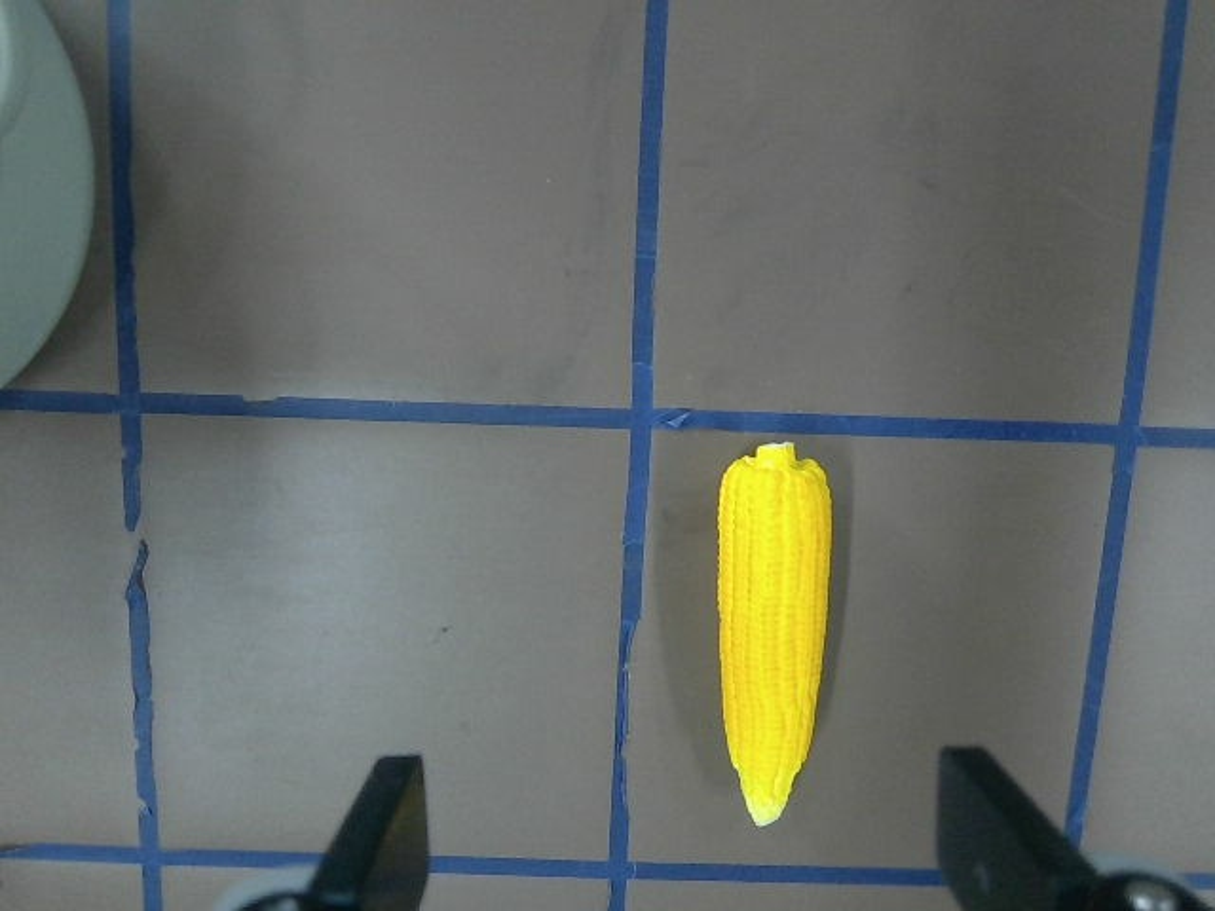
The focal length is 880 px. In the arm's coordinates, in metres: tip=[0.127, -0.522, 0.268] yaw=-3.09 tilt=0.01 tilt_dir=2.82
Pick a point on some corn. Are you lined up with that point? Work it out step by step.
Corn: pixel (773, 507)
Going straight down, the gripper lands at: (633, 517)
Offset right in the image: about 0.060 m
Offset up in the image: about 0.010 m
Image right, in the arm's axes = (cos(yaw), sin(yaw)) = (cos(-3.09), sin(-3.09)) = (-0.999, -0.052)
Image up, in the arm's axes = (-sin(yaw), cos(yaw)) = (0.052, -0.999)
Move = offset right * image right + offset up * image up = 0.060 * (-0.999, -0.052) + 0.010 * (0.052, -0.999) = (-0.059, -0.013) m
Target = tip + move = (0.127, -0.522) + (-0.059, -0.013) = (0.068, -0.535) m
Distance to move = sqrt((-0.059)^2 + (-0.013)^2) = 0.060 m
Lined up (within 0.02 m)? 0.060 >= 0.02, so no
